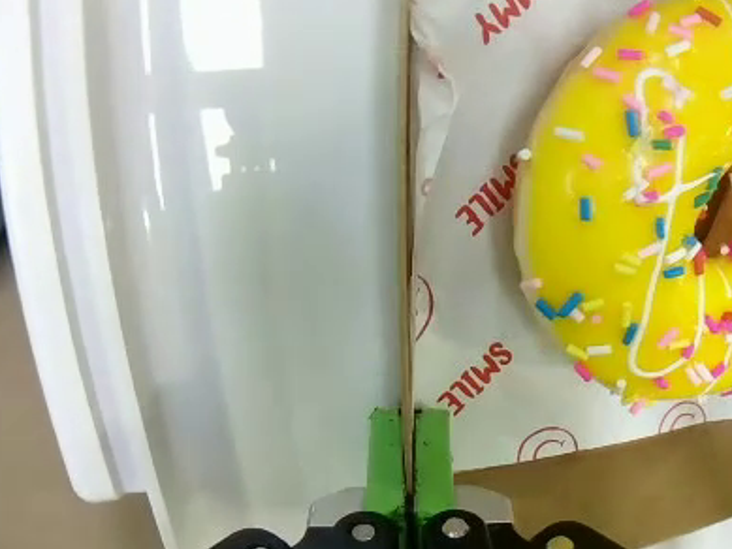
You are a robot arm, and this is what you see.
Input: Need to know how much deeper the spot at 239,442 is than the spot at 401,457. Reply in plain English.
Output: Relative to the camera, the spot at 239,442 is deeper than the spot at 401,457 by 0.033 m.
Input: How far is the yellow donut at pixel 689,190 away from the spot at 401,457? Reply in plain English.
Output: The straight-line distance between the yellow donut at pixel 689,190 and the spot at 401,457 is 0.070 m.
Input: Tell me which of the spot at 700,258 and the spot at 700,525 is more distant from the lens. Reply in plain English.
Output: In this photo, of the spot at 700,258 and the spot at 700,525, the more distant one is the spot at 700,525.
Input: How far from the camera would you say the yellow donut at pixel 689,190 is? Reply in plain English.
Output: The range from the camera to the yellow donut at pixel 689,190 is 0.106 m.
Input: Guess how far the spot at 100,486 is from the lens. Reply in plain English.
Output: The spot at 100,486 lies at roughly 0.131 m from the camera.
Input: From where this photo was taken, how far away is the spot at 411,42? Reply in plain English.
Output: In camera coordinates, the spot at 411,42 has a depth of 0.120 m.
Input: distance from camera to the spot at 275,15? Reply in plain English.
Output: The camera sees the spot at 275,15 at a depth of 0.131 m.
